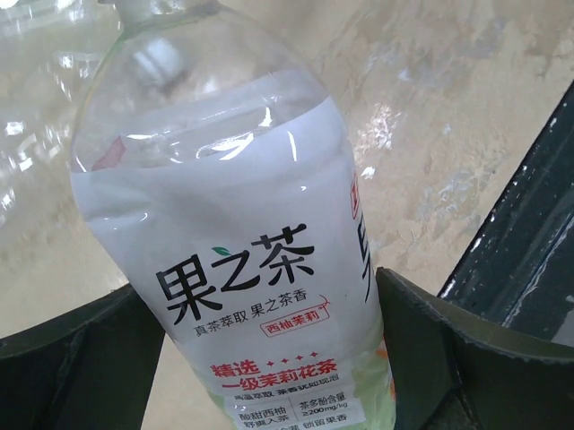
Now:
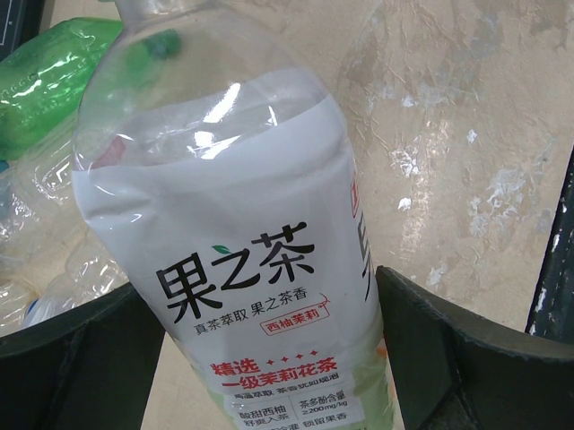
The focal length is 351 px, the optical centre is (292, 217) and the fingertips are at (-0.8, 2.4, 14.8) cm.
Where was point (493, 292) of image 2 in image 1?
[415, 273]
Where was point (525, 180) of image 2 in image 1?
[472, 184]
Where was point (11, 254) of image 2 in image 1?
out of view
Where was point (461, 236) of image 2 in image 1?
[406, 218]
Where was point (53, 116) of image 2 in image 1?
out of view
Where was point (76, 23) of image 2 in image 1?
out of view
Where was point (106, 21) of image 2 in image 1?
out of view
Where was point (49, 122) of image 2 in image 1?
out of view
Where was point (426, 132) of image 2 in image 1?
[410, 111]
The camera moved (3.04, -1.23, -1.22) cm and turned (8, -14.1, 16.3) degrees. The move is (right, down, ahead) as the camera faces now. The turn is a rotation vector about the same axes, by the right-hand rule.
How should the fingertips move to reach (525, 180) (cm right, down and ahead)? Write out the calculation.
Match in image 1: (472, 184)
Lens distortion: small
Without the rotation = (472, 184) rotated by (-8, 14.1, -16.3) degrees = (581, 161)
Parallax in x = 581 − 525 = 56 px
Pixels from centre = 581 − 292 = 289 px
Depth = (focal length × move right − pixels from centre × move ahead) ÷ parallax = (351 × 3.04 − 289 × (-1.22)) ÷ 56 = (1067.04 − (-352.58)) ÷ 56 = 1419.62 ÷ 56 = 25.4 cm
Right of the camera ≈ 17.1 cm
Down from the camera ≈ -2.7 cm
Offset = (right, down, depth) − fingertips = (17.1, -2.7, 25.4) − (-0.8, 2.4, 14.8) = (17.9, -5.1, 10.6) cm
Between the fingers? no
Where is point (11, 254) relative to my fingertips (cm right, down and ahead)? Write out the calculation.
Match in image 1: out of view, so can't triangulate
Depth ≈ 25.8 cm
Right of the camera ≈ -21.0 cm
Down from the camera ≈ 2.8 cm
Offset = (right, down, depth) − fingertips = (-21.0, 2.8, 25.8) − (-0.8, 2.4, 14.8) = (-20.2, 0.4, 11.0) cm
Between the fingers? no
